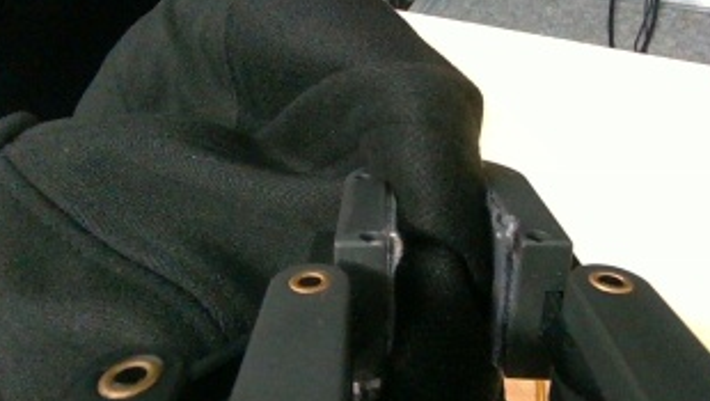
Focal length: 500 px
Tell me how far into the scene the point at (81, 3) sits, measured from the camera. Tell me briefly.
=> The point at (81, 3) appears at a camera distance of 85 cm.
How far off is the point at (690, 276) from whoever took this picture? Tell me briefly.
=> The point at (690, 276) is at a depth of 33 cm.
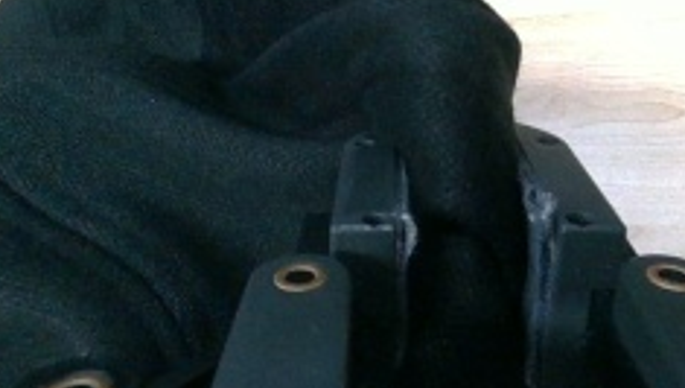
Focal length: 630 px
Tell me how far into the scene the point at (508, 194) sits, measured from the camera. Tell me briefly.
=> The point at (508, 194) appears at a camera distance of 9 cm.
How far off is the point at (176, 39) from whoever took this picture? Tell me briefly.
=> The point at (176, 39) is at a depth of 18 cm.
